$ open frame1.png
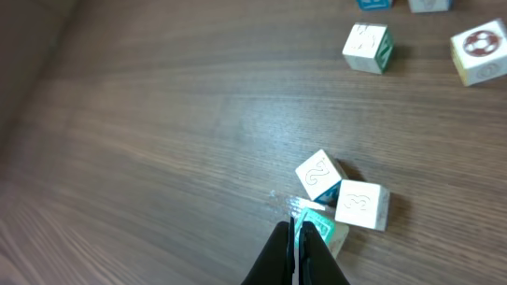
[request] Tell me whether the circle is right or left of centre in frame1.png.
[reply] right
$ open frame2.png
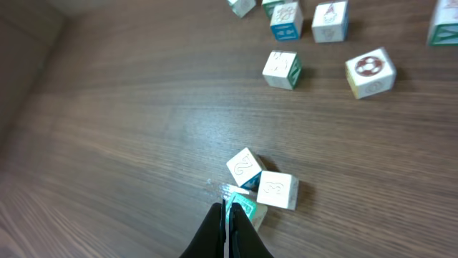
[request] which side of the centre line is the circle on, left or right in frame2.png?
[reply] right
